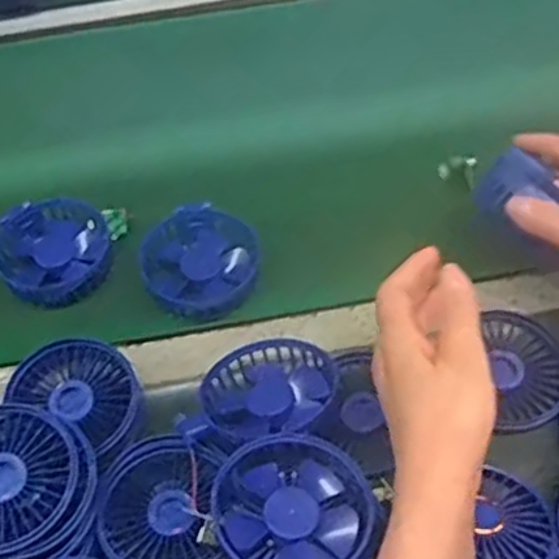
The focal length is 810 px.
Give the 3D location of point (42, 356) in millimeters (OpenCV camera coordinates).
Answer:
(-158, 51, 534)

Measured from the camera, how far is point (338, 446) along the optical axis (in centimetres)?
48.0

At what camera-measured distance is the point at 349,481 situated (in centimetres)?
46.4

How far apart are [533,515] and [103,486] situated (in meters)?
0.256

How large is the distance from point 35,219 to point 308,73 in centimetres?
33.7

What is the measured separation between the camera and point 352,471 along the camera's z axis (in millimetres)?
468

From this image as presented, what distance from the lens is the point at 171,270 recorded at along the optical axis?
0.612 meters

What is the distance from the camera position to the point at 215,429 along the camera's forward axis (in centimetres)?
50.3

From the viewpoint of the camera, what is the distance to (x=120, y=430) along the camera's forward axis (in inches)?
20.11

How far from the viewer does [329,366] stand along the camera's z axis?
0.529 m

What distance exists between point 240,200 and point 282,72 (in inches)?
6.07

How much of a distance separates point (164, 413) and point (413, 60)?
51.0cm

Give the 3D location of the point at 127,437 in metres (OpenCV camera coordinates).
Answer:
(-0.097, 0.100, 0.508)

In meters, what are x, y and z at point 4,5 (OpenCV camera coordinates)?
(-0.285, -0.282, 0.845)

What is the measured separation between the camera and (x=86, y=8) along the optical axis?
2.734 ft

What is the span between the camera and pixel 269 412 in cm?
50.3

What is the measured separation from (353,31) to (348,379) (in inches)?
17.84

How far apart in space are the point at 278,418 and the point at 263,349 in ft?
0.211
